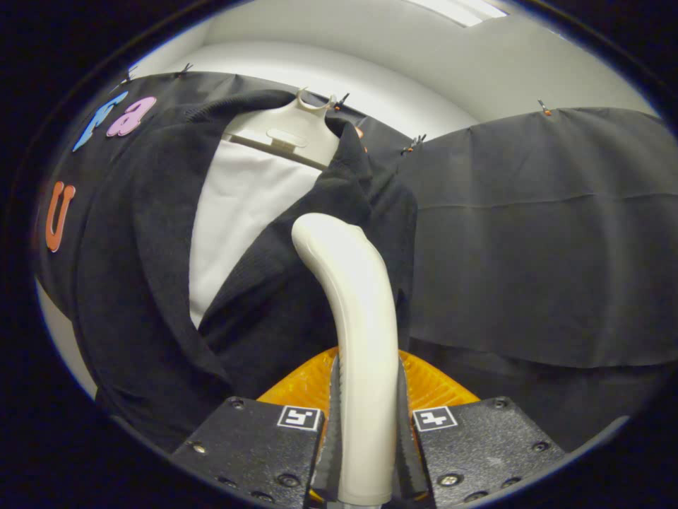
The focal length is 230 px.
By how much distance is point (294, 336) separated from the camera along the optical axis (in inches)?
7.16

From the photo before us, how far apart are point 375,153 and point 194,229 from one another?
2.774 feet

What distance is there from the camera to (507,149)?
0.429 m

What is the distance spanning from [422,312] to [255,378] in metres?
0.463

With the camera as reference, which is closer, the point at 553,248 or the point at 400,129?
the point at 553,248

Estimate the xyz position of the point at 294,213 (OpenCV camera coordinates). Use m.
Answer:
(-0.039, -0.040, 0.188)

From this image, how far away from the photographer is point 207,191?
17.3cm

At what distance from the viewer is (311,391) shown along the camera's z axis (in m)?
0.084

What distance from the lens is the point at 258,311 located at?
172 millimetres

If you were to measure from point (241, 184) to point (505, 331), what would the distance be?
1.651 ft

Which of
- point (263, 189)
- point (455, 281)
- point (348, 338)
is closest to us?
point (348, 338)

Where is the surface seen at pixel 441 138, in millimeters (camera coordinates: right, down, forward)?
(370, -520, 700)

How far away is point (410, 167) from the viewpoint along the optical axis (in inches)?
31.72

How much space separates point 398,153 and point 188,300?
0.991 m

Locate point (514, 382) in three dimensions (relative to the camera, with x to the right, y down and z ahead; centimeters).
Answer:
(32.9, 29.2, 27.0)

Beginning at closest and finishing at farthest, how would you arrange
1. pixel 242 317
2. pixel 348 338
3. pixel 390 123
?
1. pixel 348 338
2. pixel 242 317
3. pixel 390 123

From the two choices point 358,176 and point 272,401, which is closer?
point 272,401

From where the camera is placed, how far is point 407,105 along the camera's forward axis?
160.7 cm

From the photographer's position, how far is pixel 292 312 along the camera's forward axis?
185 mm

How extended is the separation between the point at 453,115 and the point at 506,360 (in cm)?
271.2

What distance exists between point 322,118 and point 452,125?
2376 mm

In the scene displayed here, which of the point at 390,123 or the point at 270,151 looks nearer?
the point at 270,151

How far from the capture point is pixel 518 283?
343 millimetres
